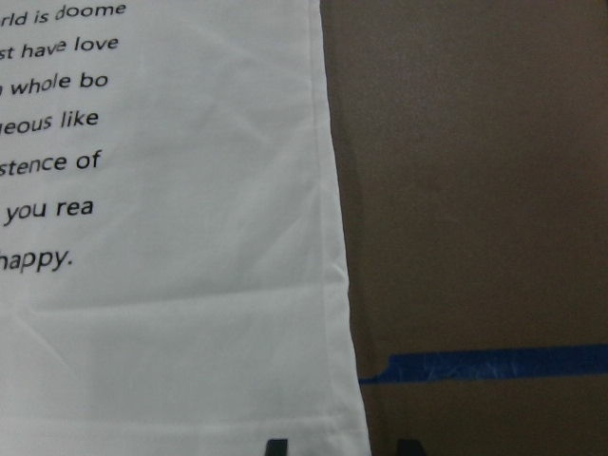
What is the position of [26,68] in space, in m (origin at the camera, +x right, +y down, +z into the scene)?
(-0.142, -0.080, 0.223)

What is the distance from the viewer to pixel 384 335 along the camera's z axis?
163mm

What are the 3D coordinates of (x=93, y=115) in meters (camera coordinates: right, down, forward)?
(-0.100, -0.053, 0.208)

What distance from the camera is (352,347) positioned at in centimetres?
16.1

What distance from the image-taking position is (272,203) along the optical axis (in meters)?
0.183

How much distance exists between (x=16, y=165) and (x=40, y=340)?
0.084 meters

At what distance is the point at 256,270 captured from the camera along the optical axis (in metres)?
0.174

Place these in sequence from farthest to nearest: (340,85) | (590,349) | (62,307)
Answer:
(340,85)
(62,307)
(590,349)

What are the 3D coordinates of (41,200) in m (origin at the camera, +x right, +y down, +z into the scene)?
(-0.117, -0.011, 0.194)

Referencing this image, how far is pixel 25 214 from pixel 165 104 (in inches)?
3.10

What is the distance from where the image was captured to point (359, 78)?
0.204m

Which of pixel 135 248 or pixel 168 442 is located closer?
pixel 168 442

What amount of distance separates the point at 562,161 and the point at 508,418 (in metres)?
0.105

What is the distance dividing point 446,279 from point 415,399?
0.149 ft

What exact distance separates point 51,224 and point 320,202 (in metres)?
0.117

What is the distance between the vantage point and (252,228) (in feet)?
0.592

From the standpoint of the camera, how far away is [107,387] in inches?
6.49

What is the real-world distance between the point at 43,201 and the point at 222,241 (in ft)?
0.278

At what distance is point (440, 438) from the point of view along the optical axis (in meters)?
0.150

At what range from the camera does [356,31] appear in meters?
0.213

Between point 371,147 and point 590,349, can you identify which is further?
point 371,147

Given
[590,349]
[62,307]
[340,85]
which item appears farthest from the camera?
[340,85]

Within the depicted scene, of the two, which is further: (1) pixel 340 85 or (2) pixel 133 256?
(1) pixel 340 85
